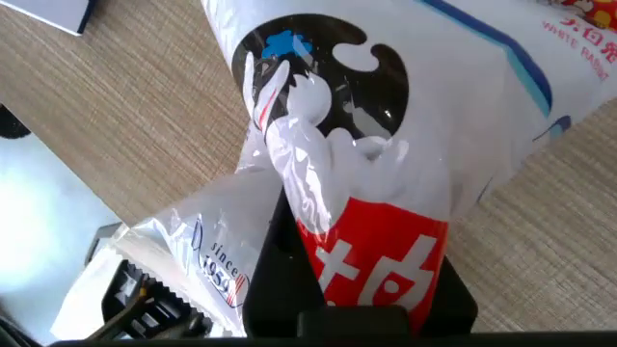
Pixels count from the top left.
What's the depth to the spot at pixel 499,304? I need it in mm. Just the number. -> 119
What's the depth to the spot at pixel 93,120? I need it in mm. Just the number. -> 170
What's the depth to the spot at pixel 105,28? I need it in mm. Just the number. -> 159
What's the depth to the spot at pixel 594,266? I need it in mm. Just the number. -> 108
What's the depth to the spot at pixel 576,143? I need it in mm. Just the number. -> 105
